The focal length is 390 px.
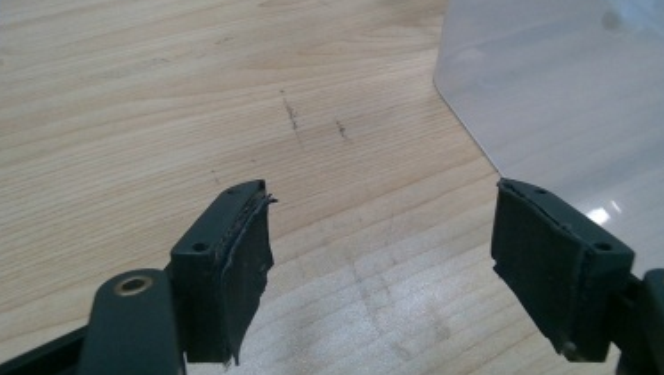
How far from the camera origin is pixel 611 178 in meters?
0.122

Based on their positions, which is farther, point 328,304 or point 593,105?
point 328,304

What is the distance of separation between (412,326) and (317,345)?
0.035 metres

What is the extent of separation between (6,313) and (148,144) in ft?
0.288

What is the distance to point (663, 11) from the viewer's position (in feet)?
0.284

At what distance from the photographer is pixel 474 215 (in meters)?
0.163

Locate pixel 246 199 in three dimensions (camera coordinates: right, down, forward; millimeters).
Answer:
(-20, 3, 90)

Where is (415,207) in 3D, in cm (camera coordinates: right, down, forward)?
(3.6, 0.8, 16.6)

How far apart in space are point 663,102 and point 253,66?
0.605 ft

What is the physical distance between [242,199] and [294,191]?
0.084 metres

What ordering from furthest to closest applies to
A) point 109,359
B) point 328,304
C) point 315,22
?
point 315,22
point 328,304
point 109,359

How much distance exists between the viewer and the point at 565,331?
0.074 m

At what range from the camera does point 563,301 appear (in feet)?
0.242

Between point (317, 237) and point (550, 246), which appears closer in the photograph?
point (550, 246)

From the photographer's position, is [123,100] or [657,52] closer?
[657,52]

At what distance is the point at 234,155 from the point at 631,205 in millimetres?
159

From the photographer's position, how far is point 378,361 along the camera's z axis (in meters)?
0.135

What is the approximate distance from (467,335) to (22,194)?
20.1cm

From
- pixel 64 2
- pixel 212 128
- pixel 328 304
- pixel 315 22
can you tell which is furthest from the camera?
pixel 64 2

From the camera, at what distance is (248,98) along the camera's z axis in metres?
0.206

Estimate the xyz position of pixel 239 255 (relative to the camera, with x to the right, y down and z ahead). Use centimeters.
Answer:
(-1.9, 1.4, 7.9)

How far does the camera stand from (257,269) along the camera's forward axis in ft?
0.297

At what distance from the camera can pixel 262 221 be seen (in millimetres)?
93
